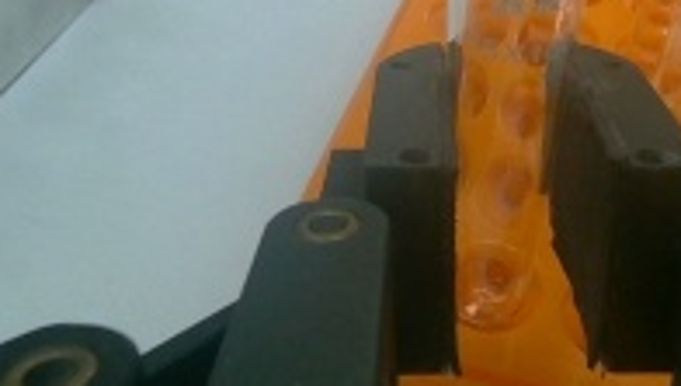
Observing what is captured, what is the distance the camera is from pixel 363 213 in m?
0.076

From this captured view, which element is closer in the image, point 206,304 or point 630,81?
point 630,81

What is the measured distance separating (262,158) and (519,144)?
0.453 ft

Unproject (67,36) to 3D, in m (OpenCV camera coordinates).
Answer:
(-0.089, -0.053, 0.261)

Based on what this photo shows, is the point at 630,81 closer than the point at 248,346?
No

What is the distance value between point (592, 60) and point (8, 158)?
0.610ft

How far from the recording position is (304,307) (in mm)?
64

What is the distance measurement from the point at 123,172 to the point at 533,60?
0.536ft

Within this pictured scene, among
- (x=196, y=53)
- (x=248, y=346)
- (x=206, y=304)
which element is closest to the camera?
(x=248, y=346)

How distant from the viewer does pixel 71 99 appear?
24.4 centimetres

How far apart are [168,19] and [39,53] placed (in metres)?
0.041

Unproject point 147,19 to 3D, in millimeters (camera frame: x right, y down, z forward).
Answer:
(-65, -60, 264)

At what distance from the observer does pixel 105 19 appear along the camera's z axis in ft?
0.872

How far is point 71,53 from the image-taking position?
10.09 inches

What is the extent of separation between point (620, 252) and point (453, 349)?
0.86 inches

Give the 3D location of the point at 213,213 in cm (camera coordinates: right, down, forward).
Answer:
(-3.3, 0.5, 21.1)

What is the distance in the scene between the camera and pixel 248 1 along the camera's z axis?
265 mm

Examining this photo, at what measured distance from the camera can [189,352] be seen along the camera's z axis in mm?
76

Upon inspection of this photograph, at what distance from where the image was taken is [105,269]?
0.204 metres

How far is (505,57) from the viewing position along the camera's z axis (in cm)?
8.2

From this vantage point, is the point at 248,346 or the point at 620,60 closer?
the point at 248,346

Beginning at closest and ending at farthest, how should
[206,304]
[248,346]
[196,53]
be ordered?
[248,346] → [206,304] → [196,53]

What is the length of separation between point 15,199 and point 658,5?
0.582 ft
